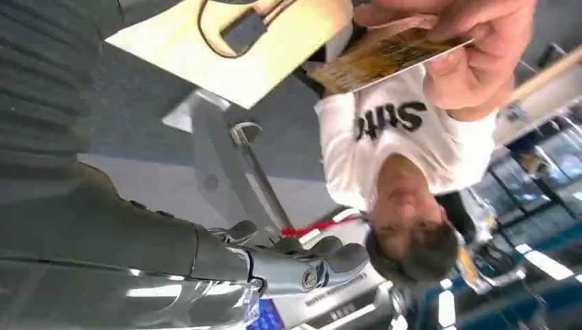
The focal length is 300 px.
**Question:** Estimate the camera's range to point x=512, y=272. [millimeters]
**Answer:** 1669 mm

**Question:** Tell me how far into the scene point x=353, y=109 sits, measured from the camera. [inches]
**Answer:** 30.7 in

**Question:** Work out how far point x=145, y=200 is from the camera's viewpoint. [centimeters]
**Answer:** 234.5 cm

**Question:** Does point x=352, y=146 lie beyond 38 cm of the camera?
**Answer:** Yep

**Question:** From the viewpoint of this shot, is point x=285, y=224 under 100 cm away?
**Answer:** Nope

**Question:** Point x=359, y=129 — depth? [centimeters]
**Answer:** 78.0 cm

